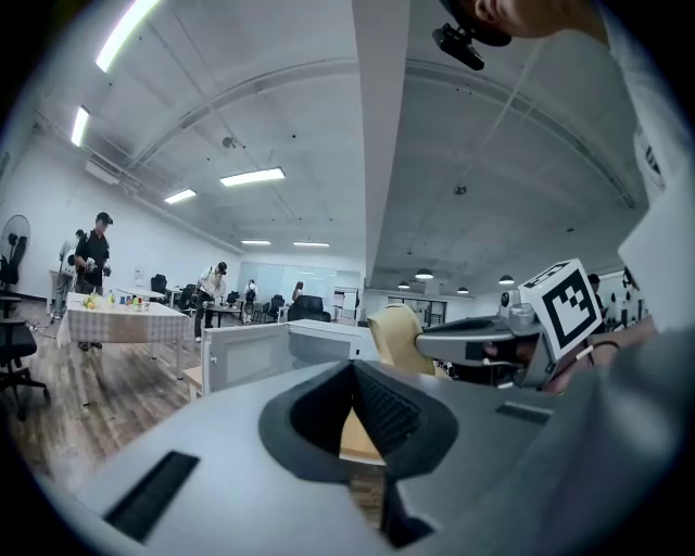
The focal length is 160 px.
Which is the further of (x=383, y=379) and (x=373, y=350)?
(x=373, y=350)

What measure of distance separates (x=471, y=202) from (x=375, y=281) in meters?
3.845

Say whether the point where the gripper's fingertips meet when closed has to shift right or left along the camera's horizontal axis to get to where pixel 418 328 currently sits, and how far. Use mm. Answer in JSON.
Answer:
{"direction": "right", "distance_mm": 79}

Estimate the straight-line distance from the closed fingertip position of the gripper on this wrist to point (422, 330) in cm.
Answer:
11.5

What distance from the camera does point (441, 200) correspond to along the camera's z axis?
8.942ft

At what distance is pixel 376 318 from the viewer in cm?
20.9

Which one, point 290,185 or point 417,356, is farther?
point 290,185

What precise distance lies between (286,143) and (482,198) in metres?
3.618

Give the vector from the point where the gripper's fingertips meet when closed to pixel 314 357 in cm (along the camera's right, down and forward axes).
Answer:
(-16.8, 34.6, 64.8)

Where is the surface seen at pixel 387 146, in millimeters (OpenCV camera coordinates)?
(267, -870, 892)

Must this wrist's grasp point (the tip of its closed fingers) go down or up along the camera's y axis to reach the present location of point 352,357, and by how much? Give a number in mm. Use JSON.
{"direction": "down", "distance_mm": 260}

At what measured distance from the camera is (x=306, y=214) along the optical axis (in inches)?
169.53

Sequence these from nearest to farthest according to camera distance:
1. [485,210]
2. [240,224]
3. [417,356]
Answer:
[417,356] → [485,210] → [240,224]

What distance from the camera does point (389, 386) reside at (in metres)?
0.069

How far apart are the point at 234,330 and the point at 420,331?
46.7cm

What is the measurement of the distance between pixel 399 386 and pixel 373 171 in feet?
4.536

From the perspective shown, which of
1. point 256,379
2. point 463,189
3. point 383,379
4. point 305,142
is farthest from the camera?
point 305,142

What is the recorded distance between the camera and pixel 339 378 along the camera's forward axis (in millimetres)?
89

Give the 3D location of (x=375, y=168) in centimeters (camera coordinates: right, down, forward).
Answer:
(21.6, -82.6, 109.7)

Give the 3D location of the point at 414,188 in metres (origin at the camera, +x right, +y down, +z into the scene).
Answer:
(1.216, -1.609, 2.607)

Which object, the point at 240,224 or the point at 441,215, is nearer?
the point at 441,215

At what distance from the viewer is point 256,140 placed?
6.619ft

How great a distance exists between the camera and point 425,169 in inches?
86.35

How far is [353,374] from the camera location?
0.324 ft

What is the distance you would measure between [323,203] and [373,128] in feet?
10.696

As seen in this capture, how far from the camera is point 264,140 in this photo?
6.710 ft

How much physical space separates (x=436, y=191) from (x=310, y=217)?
10.798 feet
